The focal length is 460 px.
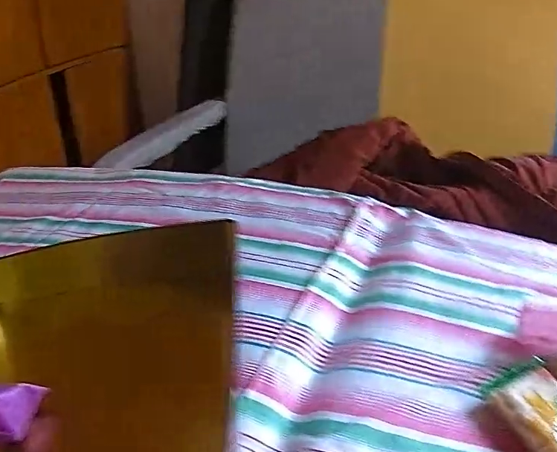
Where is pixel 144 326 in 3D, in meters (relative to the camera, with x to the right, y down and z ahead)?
(-0.107, 0.076, 0.346)

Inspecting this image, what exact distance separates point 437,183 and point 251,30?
684mm

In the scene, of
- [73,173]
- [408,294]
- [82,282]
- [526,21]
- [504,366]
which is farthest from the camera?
[526,21]

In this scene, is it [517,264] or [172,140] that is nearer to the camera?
[517,264]

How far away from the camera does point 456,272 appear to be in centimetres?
38.8

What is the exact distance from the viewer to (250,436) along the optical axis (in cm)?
25.0

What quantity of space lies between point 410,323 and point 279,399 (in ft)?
0.389

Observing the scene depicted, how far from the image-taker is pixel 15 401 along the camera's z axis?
24.6 cm

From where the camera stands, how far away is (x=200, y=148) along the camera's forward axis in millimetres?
1185

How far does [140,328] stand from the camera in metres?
0.346

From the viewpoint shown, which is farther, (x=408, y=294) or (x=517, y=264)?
(x=517, y=264)

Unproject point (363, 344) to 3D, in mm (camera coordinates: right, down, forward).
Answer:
(60, 83, 312)

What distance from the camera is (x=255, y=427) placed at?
0.256 metres

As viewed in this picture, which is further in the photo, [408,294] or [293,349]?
[408,294]

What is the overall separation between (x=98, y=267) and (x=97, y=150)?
3.552 ft

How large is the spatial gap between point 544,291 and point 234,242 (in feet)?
0.903

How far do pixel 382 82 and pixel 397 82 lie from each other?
0.033 m

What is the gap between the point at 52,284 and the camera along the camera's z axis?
0.394 m

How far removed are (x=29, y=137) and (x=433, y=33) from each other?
1.027 meters

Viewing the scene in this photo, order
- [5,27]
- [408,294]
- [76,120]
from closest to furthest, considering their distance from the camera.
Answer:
[408,294], [5,27], [76,120]

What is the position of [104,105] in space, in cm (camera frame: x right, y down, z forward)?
(-54.7, -40.9, 136.3)

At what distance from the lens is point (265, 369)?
0.962 feet

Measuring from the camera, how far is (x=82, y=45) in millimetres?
1241
